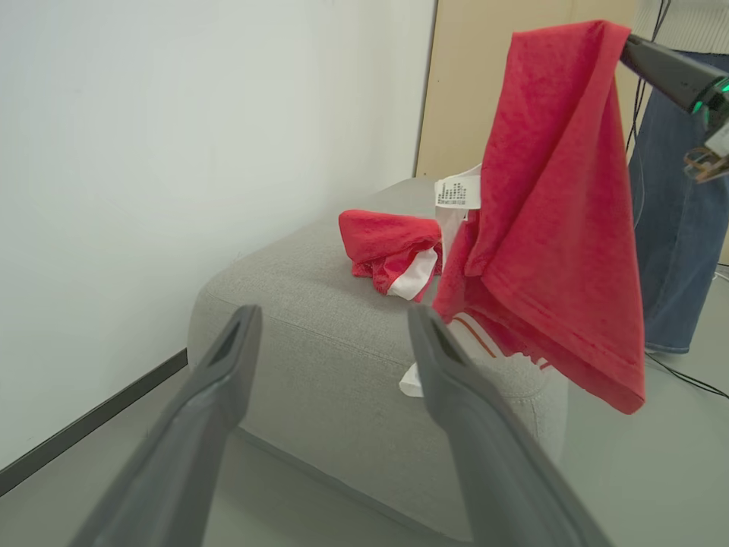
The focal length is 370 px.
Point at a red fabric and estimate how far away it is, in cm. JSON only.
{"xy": [540, 278], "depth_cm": 29.0}
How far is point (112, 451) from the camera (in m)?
0.738
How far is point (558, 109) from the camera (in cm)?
26.1
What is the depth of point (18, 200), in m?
0.539
